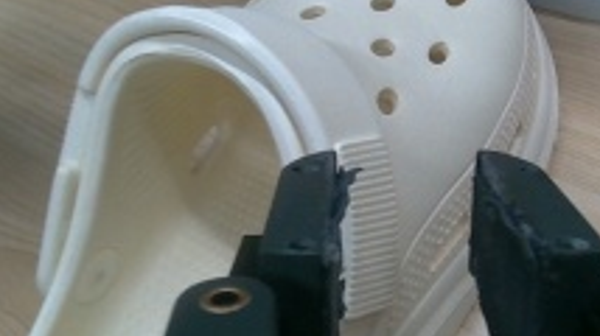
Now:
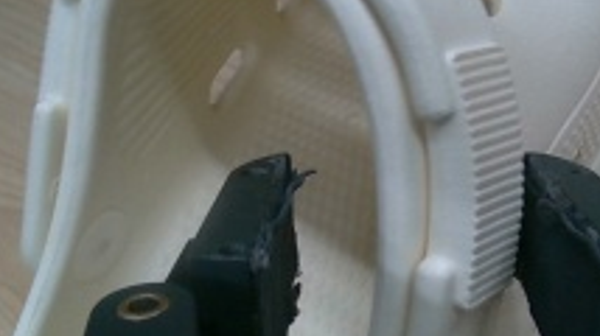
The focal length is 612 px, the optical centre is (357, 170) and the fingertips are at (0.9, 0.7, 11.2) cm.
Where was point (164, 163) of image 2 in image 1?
[151, 215]
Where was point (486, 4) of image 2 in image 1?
[385, 105]
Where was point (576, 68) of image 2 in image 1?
[457, 152]
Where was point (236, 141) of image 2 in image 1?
[210, 199]
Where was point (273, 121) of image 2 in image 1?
[240, 184]
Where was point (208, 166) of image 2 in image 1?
[186, 218]
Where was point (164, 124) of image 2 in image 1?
[152, 184]
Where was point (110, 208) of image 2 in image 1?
[107, 247]
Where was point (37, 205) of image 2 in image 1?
[52, 242]
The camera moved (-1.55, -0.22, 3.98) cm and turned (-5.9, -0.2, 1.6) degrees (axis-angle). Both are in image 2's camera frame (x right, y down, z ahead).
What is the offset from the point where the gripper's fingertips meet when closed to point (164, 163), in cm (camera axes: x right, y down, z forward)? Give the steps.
Match in image 1: (151, 215)
Lens distortion: small, but there's too little parallax to triangulate reliably
Depth by eye ~ 15.4 cm
Right of the camera = (x - centre x) * depth / focal length = (164 - 357) * 15.4 / 612 = -4.9 cm
Down from the camera = (y - centre y) * depth / focal length = (163 - 170) * 15.4 / 612 = -0.2 cm
From the fingertips = (right, down, depth) - fingertips = (-4.9, -0.2, 15.4) - (0.9, 0.7, 11.2) = (-5.8, -0.9, 4.2) cm
Between the fingers? no
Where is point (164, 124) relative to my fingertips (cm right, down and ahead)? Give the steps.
Match in image 1: (152, 184)
Lens distortion: small, but there's too little parallax to triangulate reliably
Depth by eye ~ 14.6 cm
Right of the camera = (x - centre x) * depth / focal length = (164 - 357) * 14.6 / 612 = -4.6 cm
Down from the camera = (y - centre y) * depth / focal length = (124 - 170) * 14.6 / 612 = -1.1 cm
From the fingertips = (right, down, depth) - fingertips = (-4.6, -1.1, 14.6) - (0.9, 0.7, 11.2) = (-5.5, -1.8, 3.4) cm
Between the fingers? no
